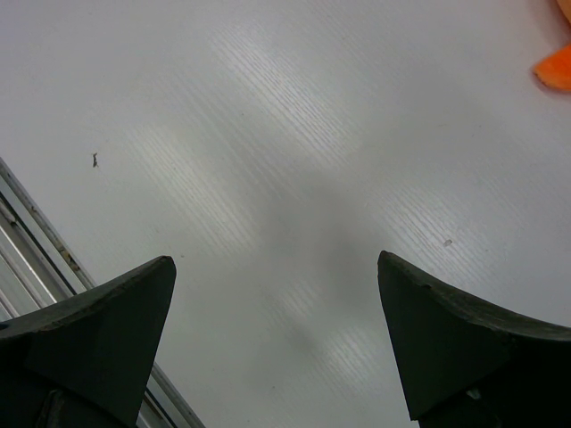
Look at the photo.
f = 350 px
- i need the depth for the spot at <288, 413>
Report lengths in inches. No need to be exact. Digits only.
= 11
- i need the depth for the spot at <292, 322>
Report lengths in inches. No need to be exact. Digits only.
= 10
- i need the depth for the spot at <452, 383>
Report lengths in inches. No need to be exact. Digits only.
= 3
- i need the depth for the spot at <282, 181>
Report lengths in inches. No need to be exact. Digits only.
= 11
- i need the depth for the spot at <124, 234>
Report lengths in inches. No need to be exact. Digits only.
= 12
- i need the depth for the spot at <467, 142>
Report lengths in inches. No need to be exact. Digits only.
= 9
